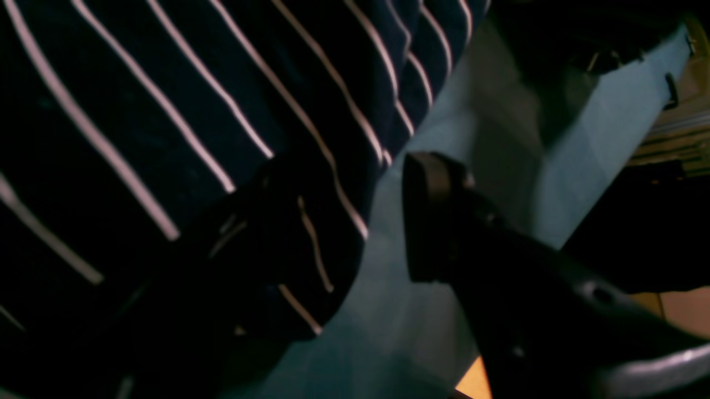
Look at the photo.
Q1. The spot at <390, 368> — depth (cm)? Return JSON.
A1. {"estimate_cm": 18.4}

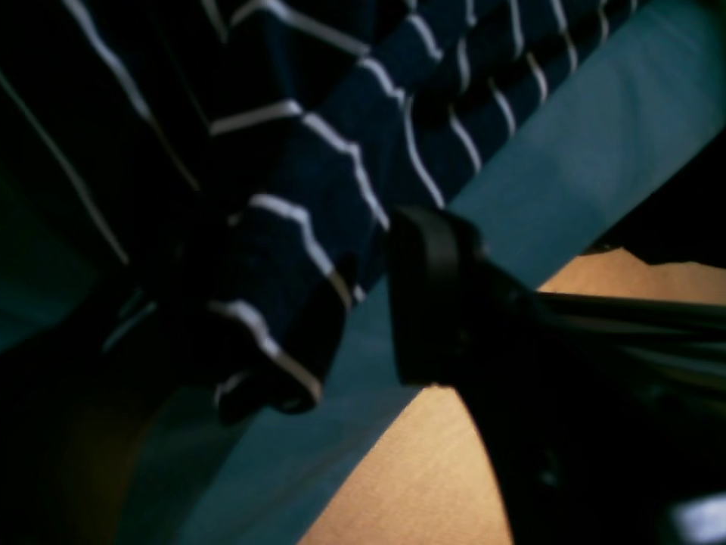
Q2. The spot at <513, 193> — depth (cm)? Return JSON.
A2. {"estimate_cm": 21.5}

